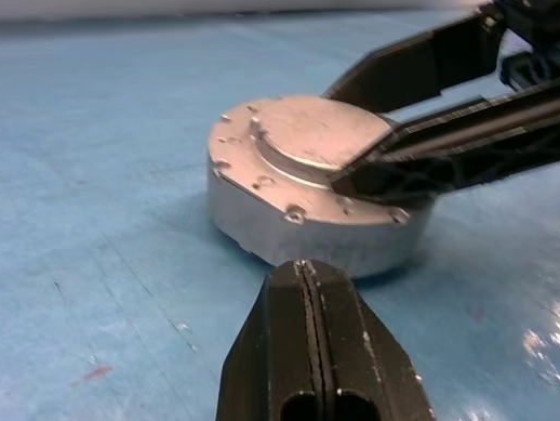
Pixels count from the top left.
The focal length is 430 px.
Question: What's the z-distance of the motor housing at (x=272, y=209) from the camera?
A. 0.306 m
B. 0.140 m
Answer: B. 0.140 m

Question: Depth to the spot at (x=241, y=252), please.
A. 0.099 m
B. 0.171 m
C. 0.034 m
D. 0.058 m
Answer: B. 0.171 m

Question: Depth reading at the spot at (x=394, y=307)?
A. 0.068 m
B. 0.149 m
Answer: B. 0.149 m

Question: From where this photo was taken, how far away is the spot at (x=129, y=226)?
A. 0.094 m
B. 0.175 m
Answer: B. 0.175 m

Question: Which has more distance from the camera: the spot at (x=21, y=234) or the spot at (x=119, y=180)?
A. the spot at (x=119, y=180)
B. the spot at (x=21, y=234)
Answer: A. the spot at (x=119, y=180)

